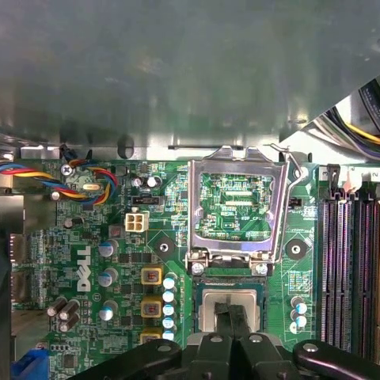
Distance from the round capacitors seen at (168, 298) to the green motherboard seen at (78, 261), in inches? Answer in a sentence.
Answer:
Measured point to point, the green motherboard seen at (78, 261) and the round capacitors seen at (168, 298) are 2.2 inches apart.
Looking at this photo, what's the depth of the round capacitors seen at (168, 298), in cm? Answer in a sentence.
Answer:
The depth of the round capacitors seen at (168, 298) is 17.2 centimeters.
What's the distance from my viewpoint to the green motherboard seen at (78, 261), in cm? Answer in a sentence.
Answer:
The depth of the green motherboard seen at (78, 261) is 18.5 centimeters.
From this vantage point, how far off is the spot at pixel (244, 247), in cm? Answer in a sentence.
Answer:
The z-distance from the camera to the spot at pixel (244, 247) is 17.4 centimeters.
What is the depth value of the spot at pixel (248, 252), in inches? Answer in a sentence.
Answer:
The estimated depth of the spot at pixel (248, 252) from the camera is 6.8 inches.
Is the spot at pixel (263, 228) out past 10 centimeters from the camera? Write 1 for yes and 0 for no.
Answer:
1
